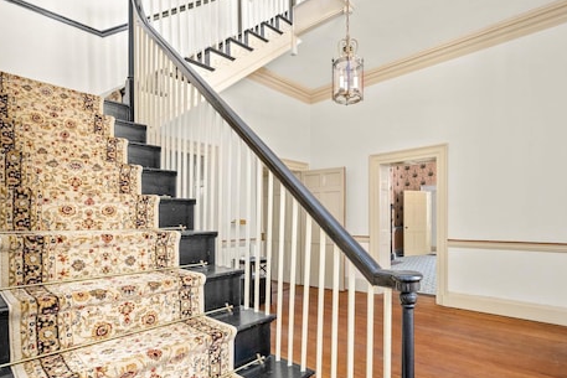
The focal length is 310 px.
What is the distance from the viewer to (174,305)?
1503 mm

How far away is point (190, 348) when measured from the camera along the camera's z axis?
126 cm

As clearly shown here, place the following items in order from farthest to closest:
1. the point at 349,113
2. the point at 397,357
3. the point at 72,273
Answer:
the point at 349,113, the point at 397,357, the point at 72,273

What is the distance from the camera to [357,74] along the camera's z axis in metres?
2.65

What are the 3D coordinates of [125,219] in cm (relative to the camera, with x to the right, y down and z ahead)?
(-88, 19, 191)

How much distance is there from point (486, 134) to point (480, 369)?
2608 millimetres

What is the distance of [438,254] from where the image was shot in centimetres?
373

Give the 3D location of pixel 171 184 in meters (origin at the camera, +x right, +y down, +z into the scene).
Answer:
(-0.74, -0.02, 2.27)

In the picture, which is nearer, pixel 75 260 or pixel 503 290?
pixel 75 260

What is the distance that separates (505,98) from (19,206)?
4.29 m

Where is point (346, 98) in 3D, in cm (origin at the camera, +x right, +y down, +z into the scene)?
(57, -77, 273)

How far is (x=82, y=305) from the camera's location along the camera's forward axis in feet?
4.18

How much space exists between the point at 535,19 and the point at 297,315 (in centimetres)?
414

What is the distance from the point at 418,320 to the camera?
3.15 metres

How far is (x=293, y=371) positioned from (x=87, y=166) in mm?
1698

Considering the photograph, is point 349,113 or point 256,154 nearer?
point 256,154

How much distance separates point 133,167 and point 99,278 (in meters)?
0.81

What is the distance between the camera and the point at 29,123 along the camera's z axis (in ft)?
7.13

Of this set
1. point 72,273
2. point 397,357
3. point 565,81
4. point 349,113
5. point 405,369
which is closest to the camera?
point 405,369

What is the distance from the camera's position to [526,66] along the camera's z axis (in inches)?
128

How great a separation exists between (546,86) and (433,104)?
1.20 metres

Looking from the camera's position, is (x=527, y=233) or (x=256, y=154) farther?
(x=527, y=233)

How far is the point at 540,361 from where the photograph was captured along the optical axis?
2.09 m
